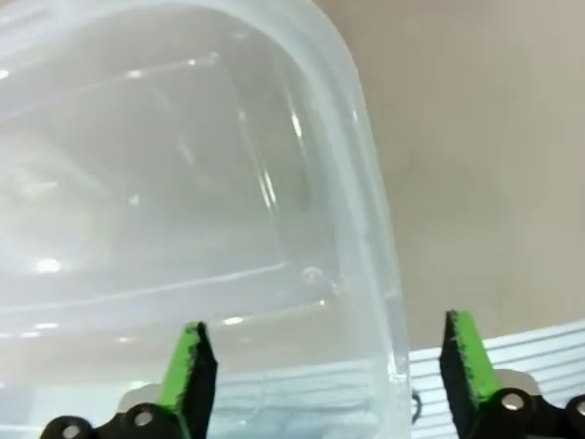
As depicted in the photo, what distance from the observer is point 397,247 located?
0.759 ft

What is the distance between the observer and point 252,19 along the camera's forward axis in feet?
0.560

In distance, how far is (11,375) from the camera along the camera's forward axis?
314 millimetres

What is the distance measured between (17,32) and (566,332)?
1.843 feet

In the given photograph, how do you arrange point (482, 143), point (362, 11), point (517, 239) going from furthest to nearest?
point (517, 239) → point (482, 143) → point (362, 11)

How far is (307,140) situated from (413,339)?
140mm

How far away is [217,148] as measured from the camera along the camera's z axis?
20.3 cm

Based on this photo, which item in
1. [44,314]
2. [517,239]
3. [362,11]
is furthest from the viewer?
[44,314]

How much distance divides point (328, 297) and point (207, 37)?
0.142 meters

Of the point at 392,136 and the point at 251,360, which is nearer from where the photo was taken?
the point at 392,136

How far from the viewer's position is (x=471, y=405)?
3.91 inches

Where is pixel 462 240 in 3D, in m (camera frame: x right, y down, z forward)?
(0.081, 0.010, 0.229)

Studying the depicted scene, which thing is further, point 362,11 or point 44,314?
point 44,314

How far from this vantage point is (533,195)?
0.212 meters

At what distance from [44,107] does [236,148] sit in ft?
0.284

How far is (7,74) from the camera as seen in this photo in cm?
18.3

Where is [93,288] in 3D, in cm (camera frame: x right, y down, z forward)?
(-10.9, 3.8, 25.6)

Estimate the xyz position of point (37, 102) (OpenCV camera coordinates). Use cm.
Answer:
(-11.0, -5.0, 19.1)

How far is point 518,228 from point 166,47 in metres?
0.178

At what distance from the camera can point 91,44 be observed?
0.578 ft

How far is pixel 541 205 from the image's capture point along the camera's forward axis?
8.48 inches

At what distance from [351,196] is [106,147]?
4.25 inches

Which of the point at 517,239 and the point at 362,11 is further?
the point at 517,239
